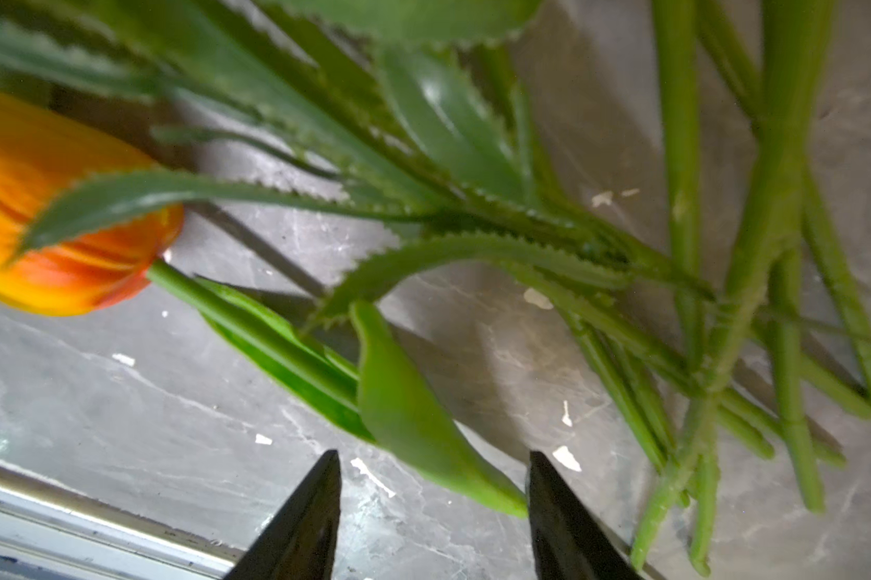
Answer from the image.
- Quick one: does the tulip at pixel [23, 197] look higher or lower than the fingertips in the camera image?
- Higher
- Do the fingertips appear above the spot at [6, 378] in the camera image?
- No
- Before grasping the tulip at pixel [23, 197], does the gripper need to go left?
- Yes
